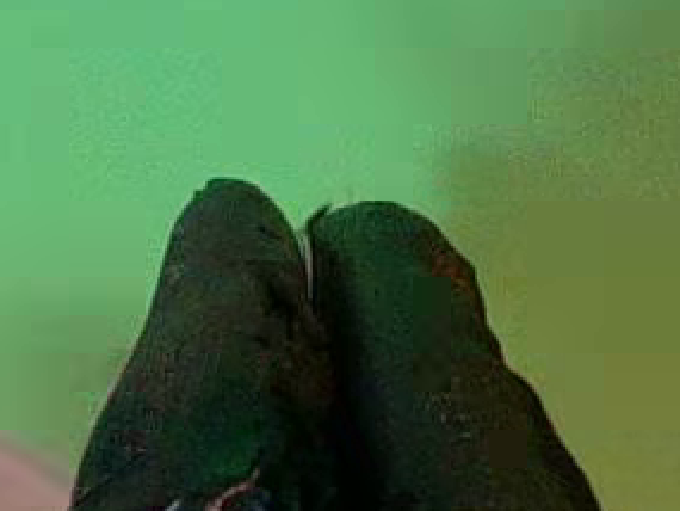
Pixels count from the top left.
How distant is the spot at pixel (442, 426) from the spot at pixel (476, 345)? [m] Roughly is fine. around 0.01 m
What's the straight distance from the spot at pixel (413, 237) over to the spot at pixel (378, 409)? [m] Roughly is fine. around 0.02 m
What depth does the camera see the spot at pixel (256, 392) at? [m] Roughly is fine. around 0.06 m
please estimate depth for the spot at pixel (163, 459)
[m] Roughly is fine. around 0.06 m
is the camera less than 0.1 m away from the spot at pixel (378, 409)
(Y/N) Y
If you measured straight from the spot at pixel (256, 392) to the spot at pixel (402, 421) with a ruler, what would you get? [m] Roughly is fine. around 0.01 m
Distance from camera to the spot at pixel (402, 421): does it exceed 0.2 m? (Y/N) N
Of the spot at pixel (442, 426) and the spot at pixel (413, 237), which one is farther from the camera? the spot at pixel (413, 237)
